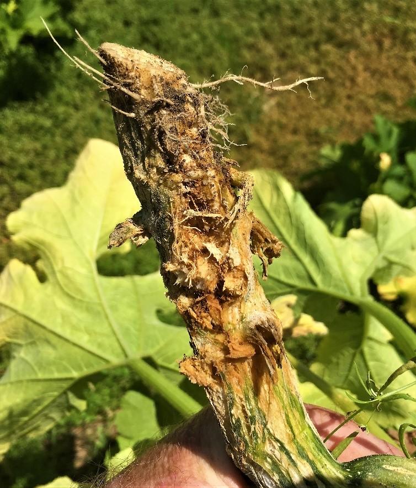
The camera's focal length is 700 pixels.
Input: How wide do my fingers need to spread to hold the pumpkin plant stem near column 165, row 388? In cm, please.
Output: ~1.3 centimetres
